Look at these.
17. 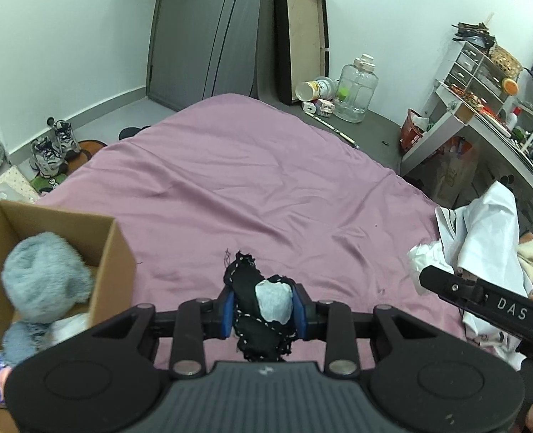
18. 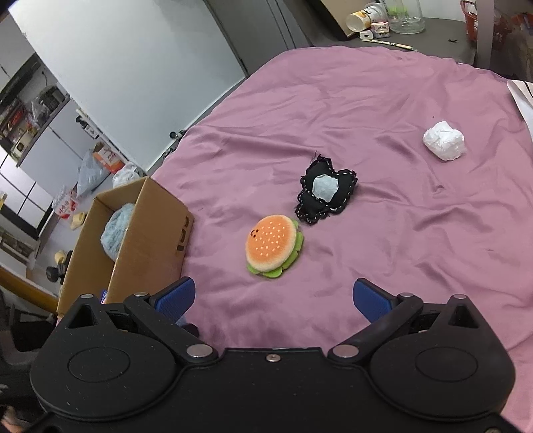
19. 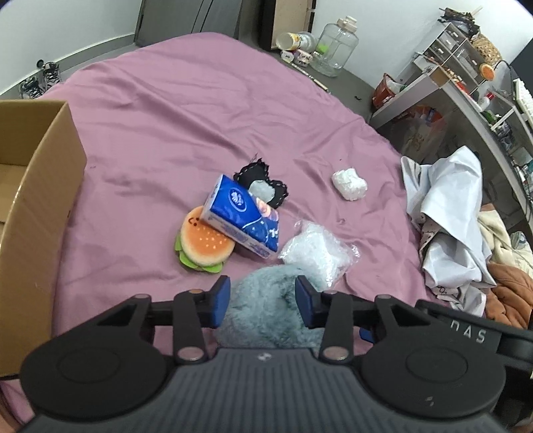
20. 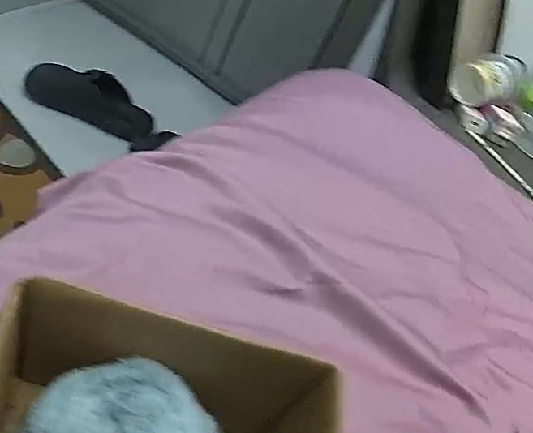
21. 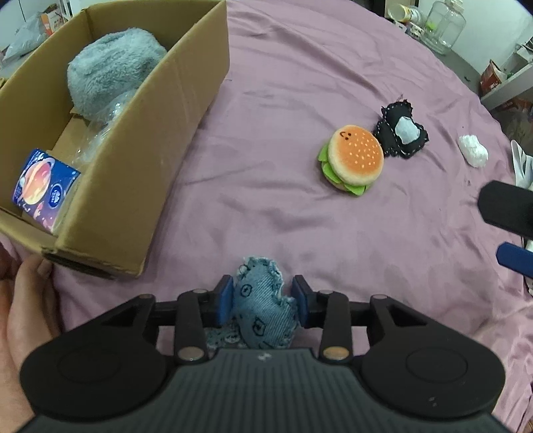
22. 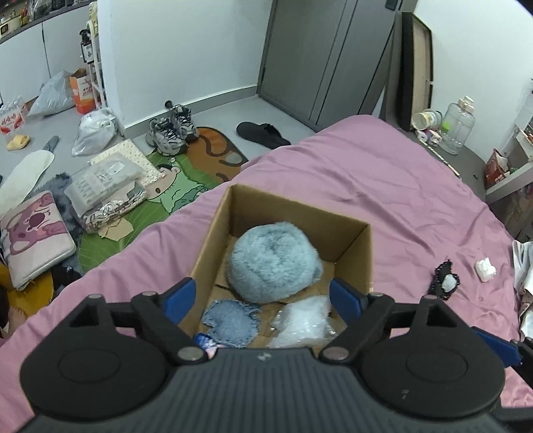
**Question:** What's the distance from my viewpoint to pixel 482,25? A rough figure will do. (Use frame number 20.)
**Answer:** The picture puts pixel 482,25 at a depth of 0.96 meters.

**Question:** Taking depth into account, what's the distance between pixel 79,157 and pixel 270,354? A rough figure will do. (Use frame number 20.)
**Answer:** From pixel 79,157 to pixel 270,354 it is 0.91 meters.

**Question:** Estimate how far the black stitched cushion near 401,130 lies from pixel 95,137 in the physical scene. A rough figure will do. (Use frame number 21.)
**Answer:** The distance of pixel 95,137 from the black stitched cushion near 401,130 is about 0.26 meters.

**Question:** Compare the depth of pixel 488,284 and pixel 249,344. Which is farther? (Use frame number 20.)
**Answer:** Between pixel 488,284 and pixel 249,344, the greater distance from the camera belongs to pixel 488,284.

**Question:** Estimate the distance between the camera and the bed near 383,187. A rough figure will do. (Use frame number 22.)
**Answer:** The picture puts the bed near 383,187 at a depth of 0.42 meters.

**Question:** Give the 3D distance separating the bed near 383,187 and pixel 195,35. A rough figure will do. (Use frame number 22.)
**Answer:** Pixel 195,35 lies at a distance from the bed near 383,187 of about 1.13 meters.

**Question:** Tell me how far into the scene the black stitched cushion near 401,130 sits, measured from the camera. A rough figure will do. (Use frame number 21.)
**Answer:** Looking through the camera, the black stitched cushion near 401,130 is about 0.20 meters away.

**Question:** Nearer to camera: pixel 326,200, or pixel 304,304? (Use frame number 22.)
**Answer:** For pixel 326,200 versus pixel 304,304, closer to the camera is pixel 304,304.

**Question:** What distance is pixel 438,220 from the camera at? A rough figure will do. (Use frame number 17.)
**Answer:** Pixel 438,220 sits 0.44 meters from the camera.

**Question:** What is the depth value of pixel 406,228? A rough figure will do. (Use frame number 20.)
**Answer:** Relative to the camera, pixel 406,228 sits at a depth of 0.53 meters.

